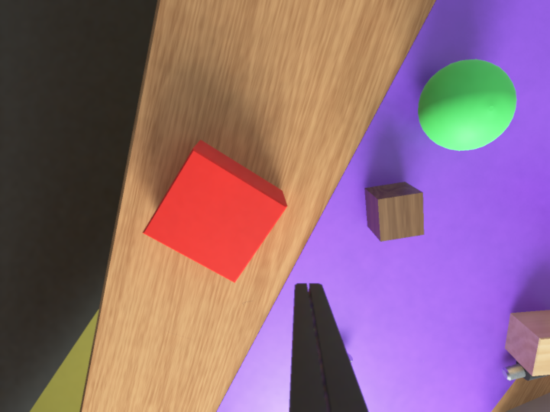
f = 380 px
(1) the depth at the block at (216, 212), in centimetres? Use a full sentence.
Solution: Seen from the camera, the block at (216, 212) lies at a depth of 21 cm.
(2) The block at (216, 212) is how far from the surface at (76, 192), in centimetres? Use a full sentence.
Solution: The direct distance between the surface at (76, 192) and the block at (216, 212) works out to 57 cm.
(3) camera to the ball at (467, 104) distance pls
Measure in centimetres. Use a full sentence.
Solution: The range from the camera to the ball at (467, 104) is 19 cm.
(4) How far away from the viewer does the cube at (394, 210) sit, in centimetres? Use a full sentence.
Solution: The camera sees the cube at (394, 210) at a depth of 22 cm.
(5) Need the closer of the surface at (4, 165) and the surface at (480, 256) to the camera. Use a full sentence.
Solution: Between the surface at (480, 256) and the surface at (4, 165), the nearer to the camera turns out to be the surface at (480, 256).
(6) What's the depth to the surface at (425, 166), in centimetres? Use a full sentence.
Solution: The depth of the surface at (425, 166) is 24 cm.
(7) The surface at (427, 29) — depth, in centimetres? Use a full sentence.
Solution: The depth at the surface at (427, 29) is 22 cm.
(8) I'm trying to figure out how much farther back the surface at (76, 192) is than the surface at (187, 239). Any idea, in centimetres? Use a full sentence.
Solution: How much farther the surface at (76, 192) is than the surface at (187, 239) from the camera: 47 cm.
